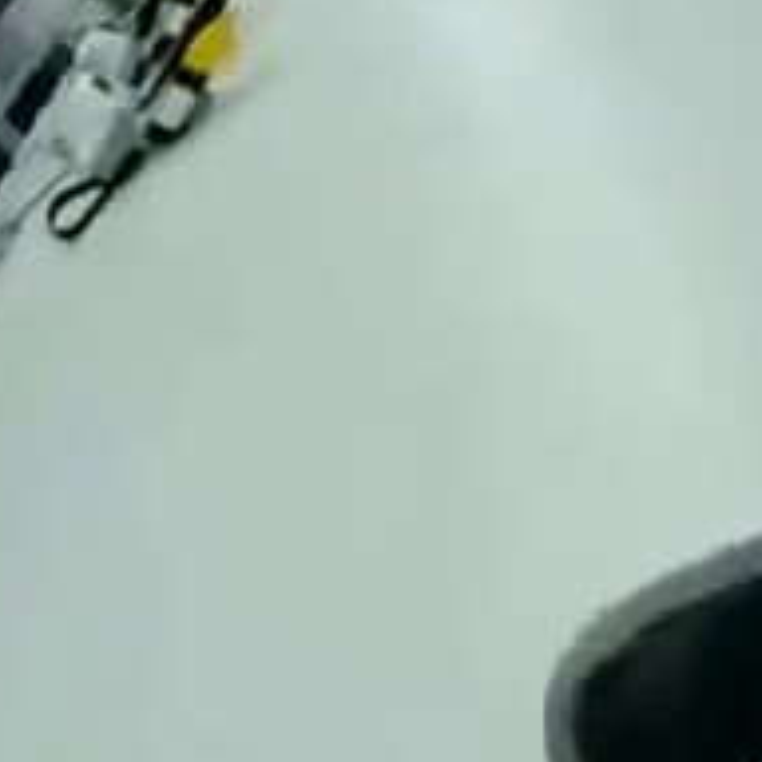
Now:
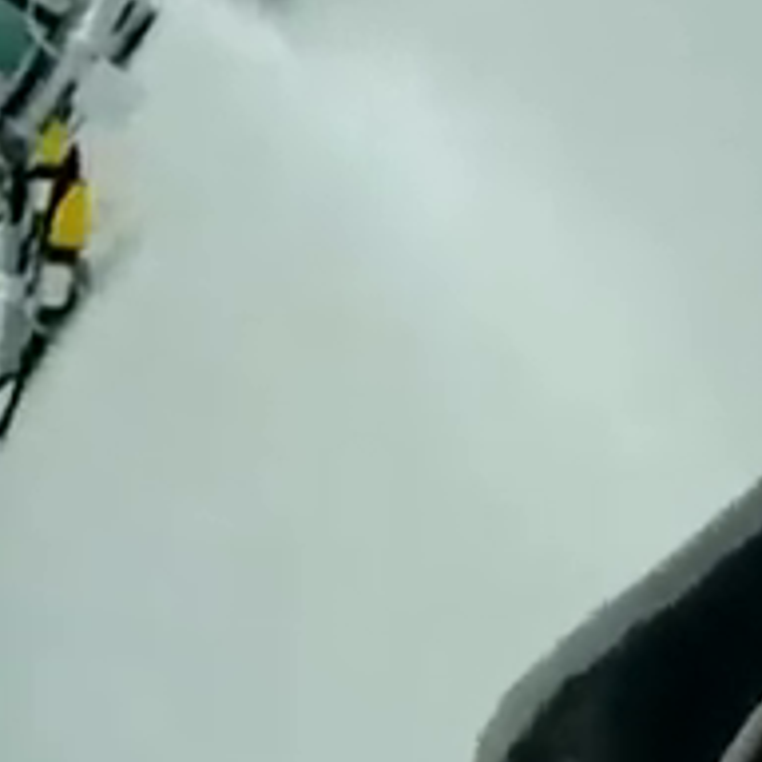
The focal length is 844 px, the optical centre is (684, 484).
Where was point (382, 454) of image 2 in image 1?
[486, 356]
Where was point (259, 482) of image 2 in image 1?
[345, 349]
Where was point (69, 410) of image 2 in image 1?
[150, 232]
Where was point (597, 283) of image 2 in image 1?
[747, 255]
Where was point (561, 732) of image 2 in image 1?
[632, 665]
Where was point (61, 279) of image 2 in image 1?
[181, 103]
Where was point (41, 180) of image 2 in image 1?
[177, 5]
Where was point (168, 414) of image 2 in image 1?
[260, 260]
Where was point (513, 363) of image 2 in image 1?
[645, 305]
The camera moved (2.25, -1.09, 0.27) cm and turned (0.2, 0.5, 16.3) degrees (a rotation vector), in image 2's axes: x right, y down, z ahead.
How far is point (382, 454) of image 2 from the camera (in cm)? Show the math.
Match in image 1: (486, 356)
Lens distortion: too large to triangulate
Depth: about 25.9 cm
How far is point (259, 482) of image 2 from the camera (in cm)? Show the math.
Match in image 1: (345, 349)
Lens distortion: too large to triangulate
Depth: about 29.0 cm
